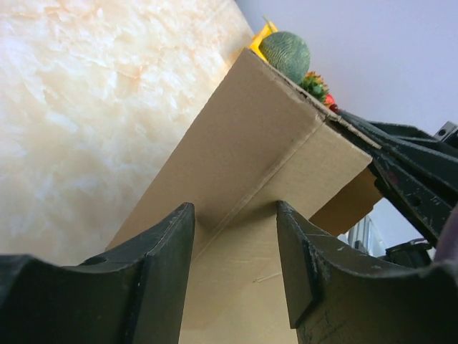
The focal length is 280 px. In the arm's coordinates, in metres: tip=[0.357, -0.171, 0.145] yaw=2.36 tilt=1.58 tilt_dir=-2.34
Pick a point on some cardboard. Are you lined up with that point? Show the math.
Cardboard: at (260, 146)
Spot straight below the gripper: (234, 208)
Gap right in the image ≈ -0.016 m (measured in the arm's xy plane; from this camera angle, the point appears right of the landing spot)
Gap up in the image ≈ 0.012 m
Image right, in the arm's axes = (cos(yaw), sin(yaw)) = (cos(2.36), sin(2.36)) = (-0.710, 0.704)
Image up, in the arm's axes = (-sin(yaw), cos(yaw)) = (-0.704, -0.710)
Move = gap right * image right + gap up * image up = -0.016 * (-0.710, 0.704) + 0.012 * (-0.704, -0.710) = (0.003, -0.020) m
Target = tip + move = (0.357, -0.171) + (0.003, -0.020) = (0.360, -0.191) m
Distance to move = sqrt(0.003^2 + (-0.020)^2) = 0.02022 m
Lined up (within 0.02 m)? 0.02022 >= 0.02, so no
